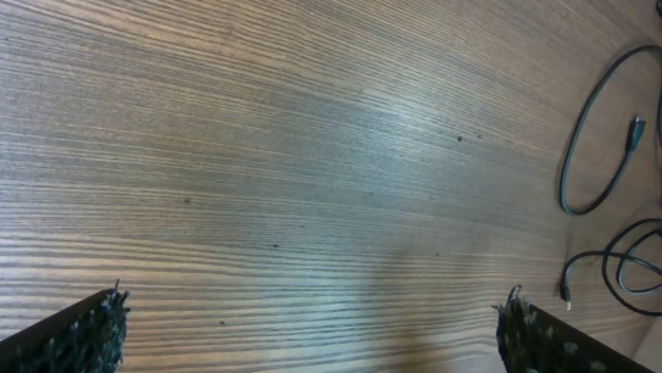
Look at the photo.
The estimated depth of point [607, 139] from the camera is 48.2 centimeters.
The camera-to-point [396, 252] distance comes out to 37.4 centimeters.
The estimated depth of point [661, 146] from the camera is 55.6 centimeters.
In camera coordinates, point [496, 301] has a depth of 49.6 centimeters.
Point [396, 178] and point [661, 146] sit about 45.8 centimeters from each other.
